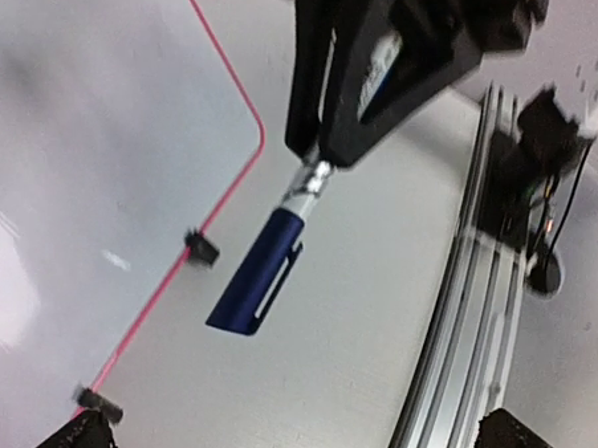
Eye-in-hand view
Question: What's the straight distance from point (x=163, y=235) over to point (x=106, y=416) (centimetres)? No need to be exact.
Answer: 15cm

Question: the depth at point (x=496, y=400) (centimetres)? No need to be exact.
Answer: 39cm

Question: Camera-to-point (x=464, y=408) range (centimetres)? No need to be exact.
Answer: 38cm

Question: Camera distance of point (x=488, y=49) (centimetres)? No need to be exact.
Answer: 16cm

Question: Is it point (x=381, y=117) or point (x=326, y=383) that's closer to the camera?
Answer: point (x=381, y=117)

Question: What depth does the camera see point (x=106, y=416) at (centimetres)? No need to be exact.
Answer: 27cm

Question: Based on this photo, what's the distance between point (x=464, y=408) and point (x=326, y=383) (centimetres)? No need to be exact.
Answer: 14cm

